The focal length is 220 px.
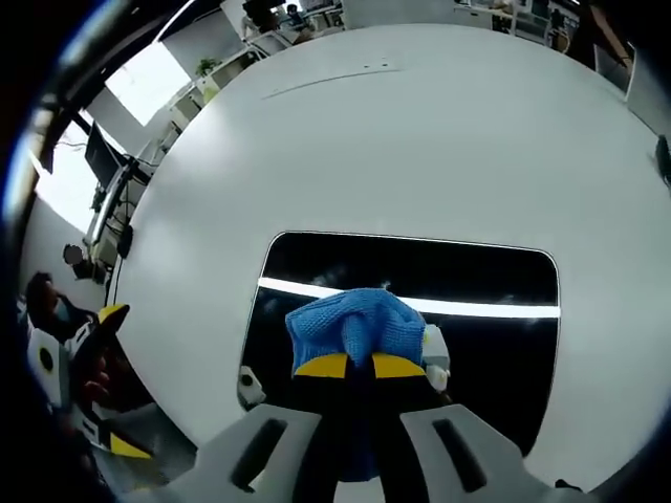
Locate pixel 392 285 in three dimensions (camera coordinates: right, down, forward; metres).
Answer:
(0.030, 0.020, 0.141)

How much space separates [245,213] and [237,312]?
4.21 inches

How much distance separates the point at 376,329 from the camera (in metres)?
0.109

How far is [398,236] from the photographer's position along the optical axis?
15.4 centimetres

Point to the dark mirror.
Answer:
(461, 347)

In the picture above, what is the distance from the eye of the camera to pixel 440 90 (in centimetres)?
21.6

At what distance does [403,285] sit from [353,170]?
117 millimetres

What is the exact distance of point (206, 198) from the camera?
0.863ft

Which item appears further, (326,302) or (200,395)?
(200,395)

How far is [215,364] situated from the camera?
16.4cm

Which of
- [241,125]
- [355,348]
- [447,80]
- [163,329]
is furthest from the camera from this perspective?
[241,125]

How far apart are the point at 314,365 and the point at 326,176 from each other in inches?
6.62

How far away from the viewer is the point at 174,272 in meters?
0.230

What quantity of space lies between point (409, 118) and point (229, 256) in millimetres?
244

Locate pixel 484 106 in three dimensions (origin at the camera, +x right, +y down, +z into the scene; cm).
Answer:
(17.1, -18.5, 18.6)

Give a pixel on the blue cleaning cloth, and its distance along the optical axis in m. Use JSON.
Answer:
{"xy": [355, 325], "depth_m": 0.107}

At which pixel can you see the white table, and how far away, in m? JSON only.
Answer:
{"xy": [397, 136], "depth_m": 0.197}

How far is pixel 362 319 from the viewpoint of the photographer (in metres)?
0.109

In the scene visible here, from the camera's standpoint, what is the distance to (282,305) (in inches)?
6.30

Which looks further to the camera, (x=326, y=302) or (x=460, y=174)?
(x=460, y=174)
